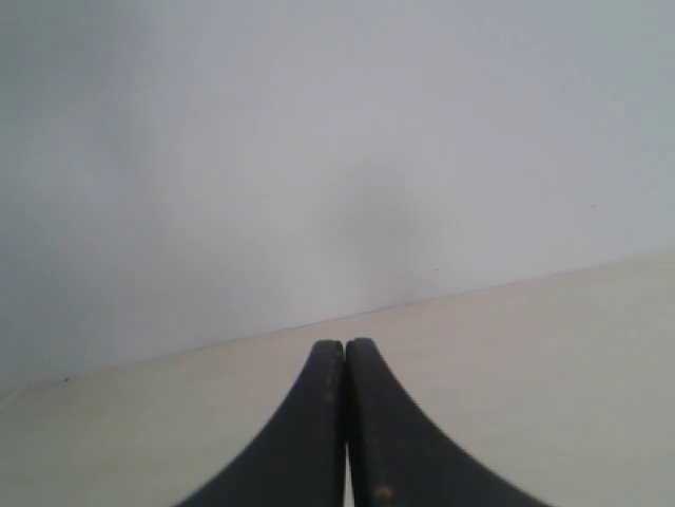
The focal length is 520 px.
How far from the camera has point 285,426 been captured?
3.20 inches

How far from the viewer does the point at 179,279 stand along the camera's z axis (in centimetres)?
86.9

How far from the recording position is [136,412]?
72.9 cm

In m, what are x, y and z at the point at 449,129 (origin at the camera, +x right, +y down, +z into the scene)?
(0.149, -0.135, 0.681)

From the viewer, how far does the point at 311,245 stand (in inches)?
31.02

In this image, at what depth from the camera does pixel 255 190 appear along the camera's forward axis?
0.777 meters

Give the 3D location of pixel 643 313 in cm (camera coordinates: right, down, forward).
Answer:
(33.0, 8.6, 56.3)

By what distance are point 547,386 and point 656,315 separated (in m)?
0.154

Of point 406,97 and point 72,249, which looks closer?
point 406,97

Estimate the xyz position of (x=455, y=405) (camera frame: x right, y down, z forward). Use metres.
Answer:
(0.120, 0.173, 0.526)

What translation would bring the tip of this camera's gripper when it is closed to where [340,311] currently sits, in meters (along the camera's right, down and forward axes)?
(0.005, 0.089, 0.698)

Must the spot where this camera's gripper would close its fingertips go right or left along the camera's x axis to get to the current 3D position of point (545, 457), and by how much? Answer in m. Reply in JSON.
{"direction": "right", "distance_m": 0.167}

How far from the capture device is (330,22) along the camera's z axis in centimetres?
66.6

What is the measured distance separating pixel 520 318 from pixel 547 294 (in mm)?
63

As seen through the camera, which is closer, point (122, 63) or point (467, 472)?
point (467, 472)

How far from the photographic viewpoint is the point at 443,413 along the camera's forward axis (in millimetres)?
519

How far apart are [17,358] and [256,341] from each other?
55.7 cm

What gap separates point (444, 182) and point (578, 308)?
0.229m

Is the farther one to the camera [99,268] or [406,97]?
[99,268]

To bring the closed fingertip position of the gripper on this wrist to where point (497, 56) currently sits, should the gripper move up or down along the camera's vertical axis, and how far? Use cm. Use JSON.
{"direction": "up", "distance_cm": 24.9}

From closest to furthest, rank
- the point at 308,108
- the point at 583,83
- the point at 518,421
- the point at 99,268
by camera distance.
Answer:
the point at 518,421
the point at 583,83
the point at 308,108
the point at 99,268

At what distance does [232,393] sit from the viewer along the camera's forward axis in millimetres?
688

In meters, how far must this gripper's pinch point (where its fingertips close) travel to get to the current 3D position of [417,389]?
0.481

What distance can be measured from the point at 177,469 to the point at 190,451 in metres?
0.027

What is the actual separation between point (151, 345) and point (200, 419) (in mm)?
328

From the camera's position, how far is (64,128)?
82.2 cm

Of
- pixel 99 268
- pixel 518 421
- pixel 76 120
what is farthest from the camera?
pixel 99 268
